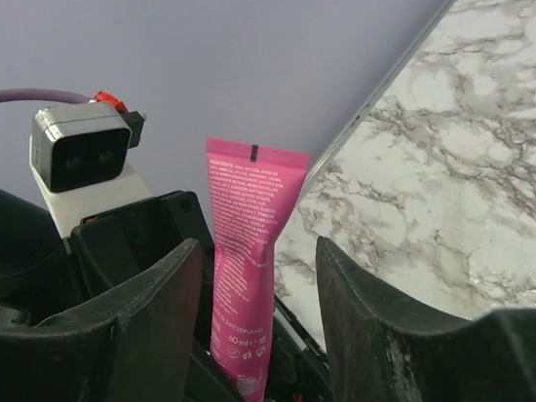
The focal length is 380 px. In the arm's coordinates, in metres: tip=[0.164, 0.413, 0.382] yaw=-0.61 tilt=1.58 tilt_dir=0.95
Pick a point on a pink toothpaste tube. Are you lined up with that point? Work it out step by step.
Pink toothpaste tube: at (255, 181)
Where the gripper would land if lowered vertically: (268, 255)
Offset right in the picture ≈ 0.007 m, ignoring height (the point only appears left of the landing spot because of the viewpoint)
Offset up in the picture ≈ 0.025 m
Picture right, in the arm's axes = (cos(yaw), sin(yaw)) = (cos(-0.61), sin(-0.61)) = (0.820, -0.573)
Picture up, in the arm's axes = (-sin(yaw), cos(yaw)) = (0.573, 0.820)
Move = offset right · picture right + offset up · picture up = 0.007 · (0.820, -0.573) + 0.025 · (0.573, 0.820) = (0.020, 0.016) m
New position = tip + move = (0.164, 0.413) + (0.020, 0.016) = (0.184, 0.429) m
Length of the move = √(0.020² + 0.016²) = 0.026 m
Lined up (within 0.02 m)? 0.026 ≥ 0.02, so no
